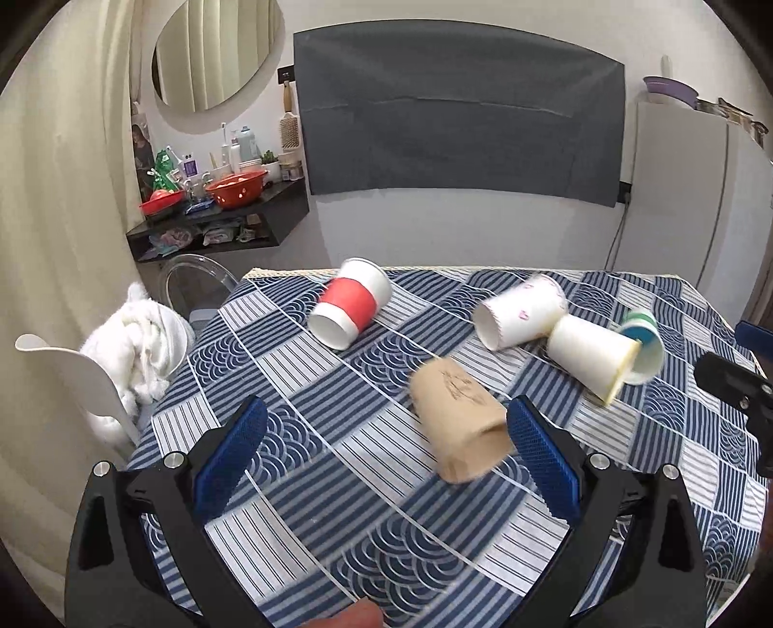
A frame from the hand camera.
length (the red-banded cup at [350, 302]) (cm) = 10.8
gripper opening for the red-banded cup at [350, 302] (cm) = 6.0
